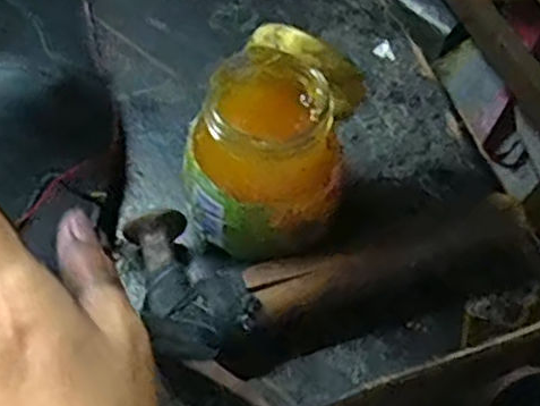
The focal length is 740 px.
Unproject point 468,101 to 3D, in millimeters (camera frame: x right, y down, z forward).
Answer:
(338, -173, 1254)

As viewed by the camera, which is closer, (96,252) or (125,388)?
(125,388)

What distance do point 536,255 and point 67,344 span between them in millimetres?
238

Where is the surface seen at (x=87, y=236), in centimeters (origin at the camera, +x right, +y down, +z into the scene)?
(-7.1, 1.3, 28.6)

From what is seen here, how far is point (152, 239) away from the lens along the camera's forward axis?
33.6 cm

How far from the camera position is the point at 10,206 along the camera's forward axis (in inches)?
12.36

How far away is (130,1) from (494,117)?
933 millimetres

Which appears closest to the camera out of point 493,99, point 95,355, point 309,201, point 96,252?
point 95,355

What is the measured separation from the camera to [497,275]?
1.191 ft

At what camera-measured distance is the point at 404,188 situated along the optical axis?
385 millimetres

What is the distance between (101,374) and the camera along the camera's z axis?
0.241m

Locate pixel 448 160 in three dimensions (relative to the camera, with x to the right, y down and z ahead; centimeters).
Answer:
(9.6, -2.3, 39.6)

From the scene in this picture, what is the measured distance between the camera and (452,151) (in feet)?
1.310

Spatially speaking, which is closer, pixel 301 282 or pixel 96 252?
pixel 96 252

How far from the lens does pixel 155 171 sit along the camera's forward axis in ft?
1.253

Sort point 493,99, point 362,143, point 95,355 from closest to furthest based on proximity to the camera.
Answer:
point 95,355 < point 362,143 < point 493,99

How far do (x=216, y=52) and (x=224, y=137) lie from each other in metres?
0.142

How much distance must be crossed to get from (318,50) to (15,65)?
136 millimetres

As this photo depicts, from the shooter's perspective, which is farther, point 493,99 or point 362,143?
point 493,99

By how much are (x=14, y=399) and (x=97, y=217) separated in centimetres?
11.9

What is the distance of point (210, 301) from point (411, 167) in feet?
0.461

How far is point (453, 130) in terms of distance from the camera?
1.333ft

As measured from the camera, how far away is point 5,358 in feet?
0.772
